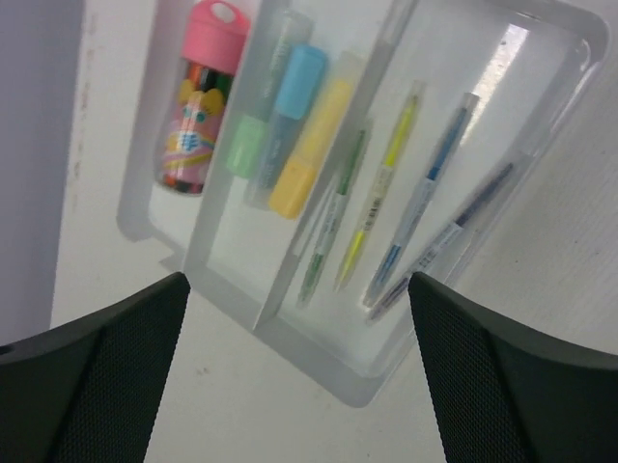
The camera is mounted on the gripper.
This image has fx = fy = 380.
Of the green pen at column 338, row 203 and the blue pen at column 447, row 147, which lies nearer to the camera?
The blue pen is closer.
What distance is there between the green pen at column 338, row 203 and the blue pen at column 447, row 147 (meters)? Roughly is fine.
It comes to 0.08 m.
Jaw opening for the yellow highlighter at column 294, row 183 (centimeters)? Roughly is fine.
I'd put it at 2 cm.
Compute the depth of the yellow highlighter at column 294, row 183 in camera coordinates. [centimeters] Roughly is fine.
Somewhere near 26 cm.
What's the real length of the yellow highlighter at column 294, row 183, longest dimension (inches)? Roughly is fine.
About 5 in, I think.
